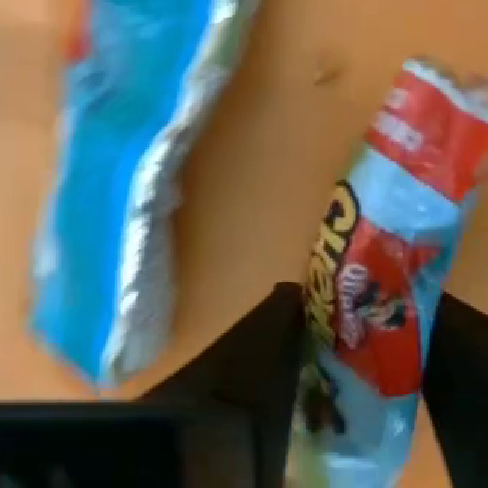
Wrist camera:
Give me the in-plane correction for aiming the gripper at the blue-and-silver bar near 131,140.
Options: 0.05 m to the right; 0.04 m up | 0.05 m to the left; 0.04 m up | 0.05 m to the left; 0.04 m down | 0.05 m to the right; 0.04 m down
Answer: 0.05 m to the left; 0.04 m up
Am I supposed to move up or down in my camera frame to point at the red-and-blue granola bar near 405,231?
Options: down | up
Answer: up
